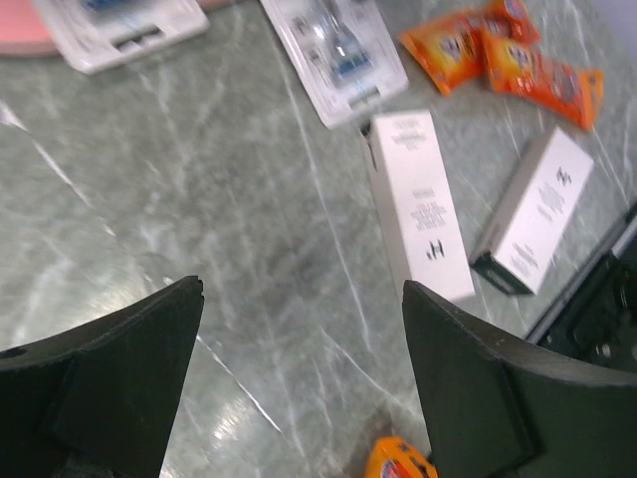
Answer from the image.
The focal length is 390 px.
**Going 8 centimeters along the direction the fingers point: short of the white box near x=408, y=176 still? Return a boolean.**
True

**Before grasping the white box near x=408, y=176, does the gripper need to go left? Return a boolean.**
False

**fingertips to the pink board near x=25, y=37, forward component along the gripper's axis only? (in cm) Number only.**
18.8

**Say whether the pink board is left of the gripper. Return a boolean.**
True

